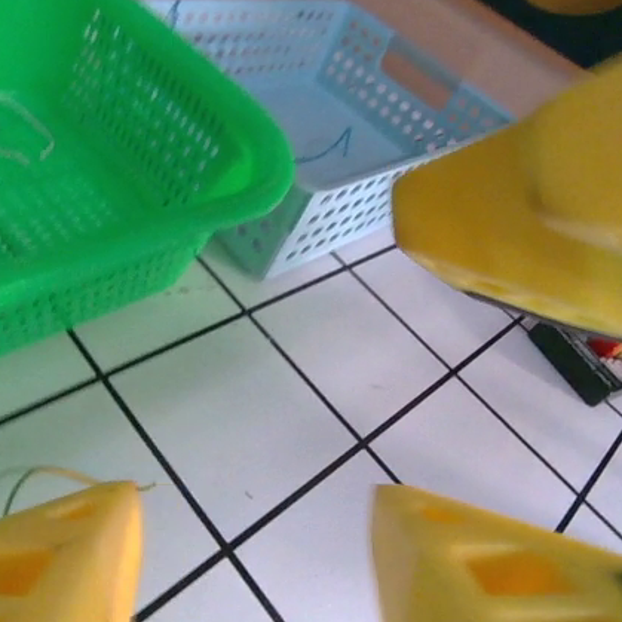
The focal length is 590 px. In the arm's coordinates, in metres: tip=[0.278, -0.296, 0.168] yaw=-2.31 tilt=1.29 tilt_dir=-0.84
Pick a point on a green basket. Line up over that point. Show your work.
Green basket: pixel (144, 132)
Spot straight below the gripper: below the picture
Gap right in the picture ≈ -0.032 m
Gap up in the picture ≈ 0.285 m
Picture right, in the arm's axes = (cos(yaw), sin(yaw)) = (cos(-2.31), sin(-2.31)) = (-0.674, -0.739)
Picture up, in the arm's axes = (-sin(yaw), cos(yaw)) = (0.739, -0.674)
Move = gap right × picture right + gap up × picture up = -0.032 × (-0.674, -0.739) + 0.285 × (0.739, -0.674) = (0.232, -0.168) m
New position = tip + move = (0.278, -0.296) + (0.232, -0.168) = (0.510, -0.464) m
Distance to move = √(0.232² + (-0.168)²) = 0.286 m
Lined up to begin with (within 0.02 m)? 0.286 ≥ 0.02, so no
